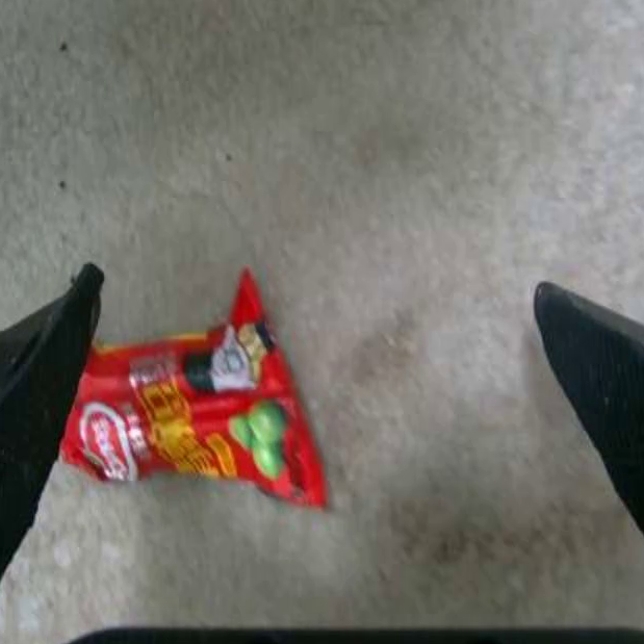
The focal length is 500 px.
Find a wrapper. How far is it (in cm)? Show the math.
Location: (196, 419)
Edge pixels: (78, 467), (294, 384)
Size in pixels = √((294 - 78)² + (467 - 384)²) = 231 px
Physical size ≈ 7.1 cm
Depth = focal length × physical size / size in pixels = 500 × 7.1 / 231 = 15.4 cm
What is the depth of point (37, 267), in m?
0.178
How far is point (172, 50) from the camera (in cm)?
18.5
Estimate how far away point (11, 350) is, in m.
0.092
